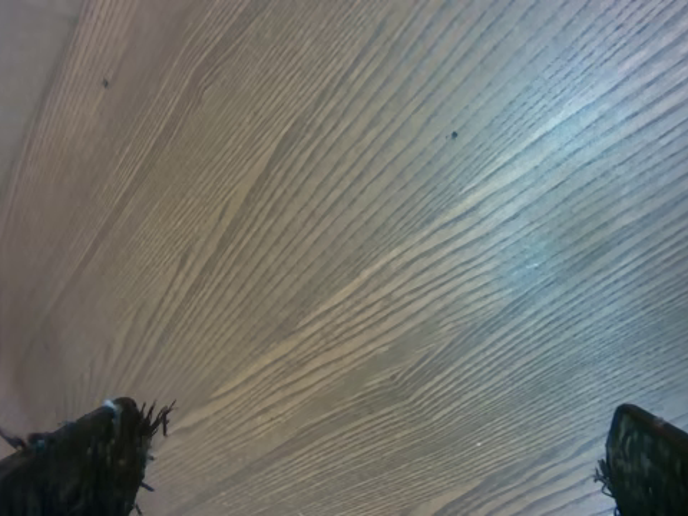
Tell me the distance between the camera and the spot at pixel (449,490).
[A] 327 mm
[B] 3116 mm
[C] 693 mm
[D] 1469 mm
A

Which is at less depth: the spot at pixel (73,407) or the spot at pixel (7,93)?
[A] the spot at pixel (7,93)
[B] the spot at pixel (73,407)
A

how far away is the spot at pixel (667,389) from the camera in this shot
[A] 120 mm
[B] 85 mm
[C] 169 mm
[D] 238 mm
D

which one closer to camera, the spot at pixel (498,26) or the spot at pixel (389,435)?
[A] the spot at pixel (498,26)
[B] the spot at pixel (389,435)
A

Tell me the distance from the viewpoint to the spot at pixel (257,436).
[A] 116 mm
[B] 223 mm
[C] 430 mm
C

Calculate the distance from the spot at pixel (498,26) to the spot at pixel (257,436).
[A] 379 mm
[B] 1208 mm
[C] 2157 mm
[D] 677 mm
A

